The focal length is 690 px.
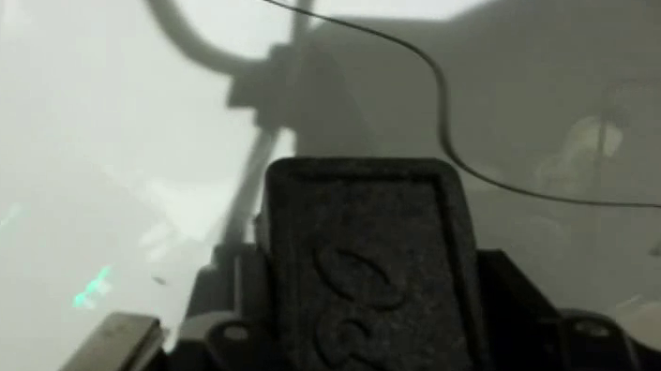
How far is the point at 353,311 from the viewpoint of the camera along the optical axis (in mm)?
145

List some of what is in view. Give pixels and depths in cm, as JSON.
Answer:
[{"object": "eraser", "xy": [378, 328], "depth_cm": 14.4}]

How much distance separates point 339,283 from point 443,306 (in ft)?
0.07

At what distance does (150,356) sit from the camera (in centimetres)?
11.0

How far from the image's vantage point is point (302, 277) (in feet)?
0.49

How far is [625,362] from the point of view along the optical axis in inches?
4.76

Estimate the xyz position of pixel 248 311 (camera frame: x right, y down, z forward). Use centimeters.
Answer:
(-1.6, 2.4, 13.0)

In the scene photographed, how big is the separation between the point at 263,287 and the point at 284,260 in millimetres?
12

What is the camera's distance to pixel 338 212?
162 mm

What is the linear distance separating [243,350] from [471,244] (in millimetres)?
67

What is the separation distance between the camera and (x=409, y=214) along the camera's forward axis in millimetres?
164

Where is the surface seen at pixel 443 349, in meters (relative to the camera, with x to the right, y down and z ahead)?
(0.023, 0.034, 0.143)

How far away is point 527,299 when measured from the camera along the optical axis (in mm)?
143

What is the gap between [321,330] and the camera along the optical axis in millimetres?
141
